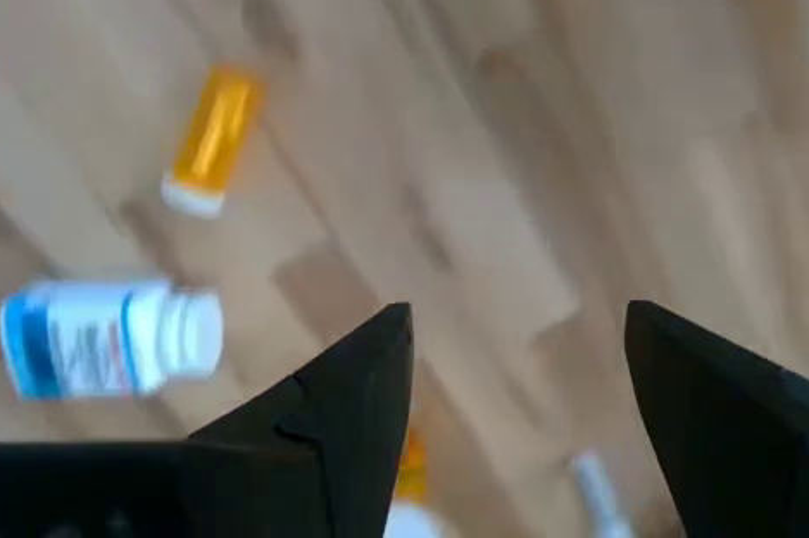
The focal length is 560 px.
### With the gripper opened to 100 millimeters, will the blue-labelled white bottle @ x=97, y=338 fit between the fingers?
Yes

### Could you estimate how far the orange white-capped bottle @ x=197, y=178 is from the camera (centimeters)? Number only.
25.3

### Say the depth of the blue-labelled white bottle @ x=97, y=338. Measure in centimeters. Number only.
24.4

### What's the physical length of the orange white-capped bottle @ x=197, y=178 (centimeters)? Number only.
7.5

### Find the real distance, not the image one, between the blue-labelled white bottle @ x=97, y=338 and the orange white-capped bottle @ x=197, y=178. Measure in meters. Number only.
0.082

